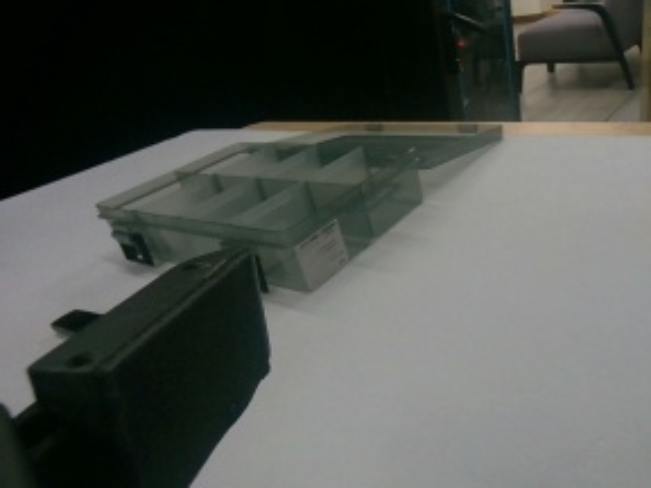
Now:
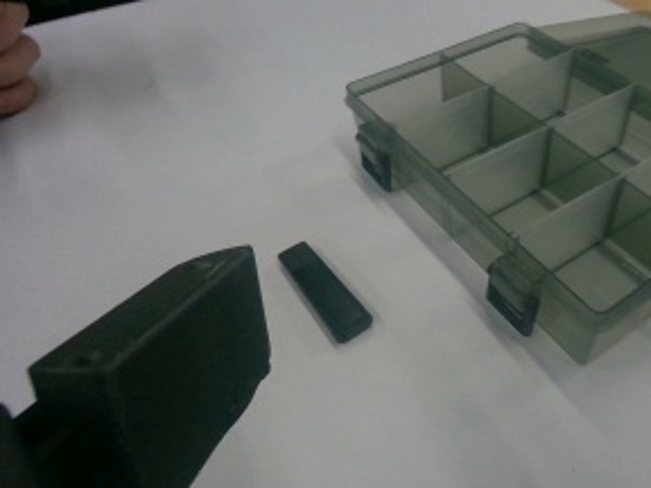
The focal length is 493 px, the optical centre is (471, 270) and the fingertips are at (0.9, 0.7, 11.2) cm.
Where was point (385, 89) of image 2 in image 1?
[134, 203]
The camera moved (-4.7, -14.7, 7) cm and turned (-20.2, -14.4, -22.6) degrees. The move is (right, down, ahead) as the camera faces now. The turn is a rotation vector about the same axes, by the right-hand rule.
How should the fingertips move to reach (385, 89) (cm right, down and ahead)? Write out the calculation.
Same point in image 1: (134, 203)
Lens distortion: small
Without the rotation = (134, 203) rotated by (20.2, 14.4, 22.6) degrees = (339, -77)
Shift in y = -77 - 89 = -166 px
Pixels from centre = -77 - 270 = -347 px
Depth = (focal length * move down - pixels from centre * move ahead) / shift = (493 * (-14.7) - (-347) * 7) / (-166) = (-7247.1 - (-2429)) / (-166) = -4818.1 / (-166) = 29.0 cm
Right of the camera = (x - centre x) * depth / focal length = (385 - 471) * 29.0 / 493 = -5.1 cm
Down from the camera = (y - centre y) * depth / focal length = (89 - 270) * 29.0 / 493 = -10.6 cm
Offset = (right, down, depth) - fingertips = (-5.1, -10.6, 29.0) - (0.9, 0.7, 11.2) = (-6.0, -11.3, 17.8) cm
Would the fingertips close on that exact spot? no
